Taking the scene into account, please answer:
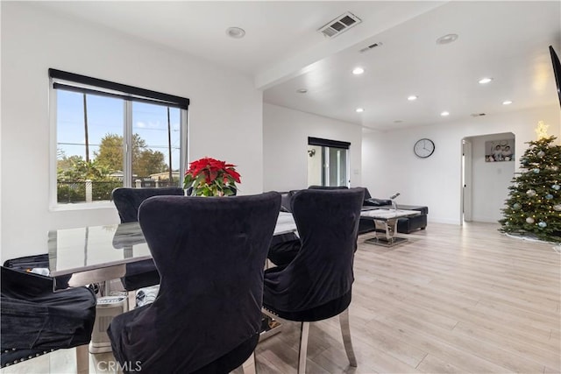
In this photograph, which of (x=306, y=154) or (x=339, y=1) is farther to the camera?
(x=306, y=154)

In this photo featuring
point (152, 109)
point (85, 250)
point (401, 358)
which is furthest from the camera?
point (152, 109)

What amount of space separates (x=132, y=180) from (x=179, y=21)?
174 cm

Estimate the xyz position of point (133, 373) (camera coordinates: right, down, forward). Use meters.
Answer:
(-0.44, 0.56, 0.79)

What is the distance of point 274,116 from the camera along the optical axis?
208 inches

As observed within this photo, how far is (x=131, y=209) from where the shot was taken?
6.72 ft

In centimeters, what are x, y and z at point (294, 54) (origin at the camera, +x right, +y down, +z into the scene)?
(18, -163, 327)

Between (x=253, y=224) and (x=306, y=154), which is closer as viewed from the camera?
(x=253, y=224)

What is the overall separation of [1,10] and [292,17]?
2453 mm

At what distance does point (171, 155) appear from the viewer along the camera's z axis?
10.8 feet

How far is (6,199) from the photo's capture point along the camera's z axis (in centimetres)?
220

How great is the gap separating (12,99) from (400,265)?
4.28m

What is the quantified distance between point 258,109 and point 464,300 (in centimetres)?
335

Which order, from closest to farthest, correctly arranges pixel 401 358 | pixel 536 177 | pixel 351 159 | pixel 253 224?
pixel 253 224 < pixel 401 358 < pixel 536 177 < pixel 351 159

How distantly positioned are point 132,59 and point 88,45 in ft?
1.28

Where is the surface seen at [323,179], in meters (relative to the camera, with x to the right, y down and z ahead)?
(1.05, -0.17, 6.55)

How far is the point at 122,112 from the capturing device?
296 centimetres

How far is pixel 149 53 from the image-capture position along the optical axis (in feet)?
9.81

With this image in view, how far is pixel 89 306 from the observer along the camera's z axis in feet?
3.56

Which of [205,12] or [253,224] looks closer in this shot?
[253,224]

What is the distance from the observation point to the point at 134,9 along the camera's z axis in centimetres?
239

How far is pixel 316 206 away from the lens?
3.87 ft

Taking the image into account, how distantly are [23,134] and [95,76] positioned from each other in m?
0.84
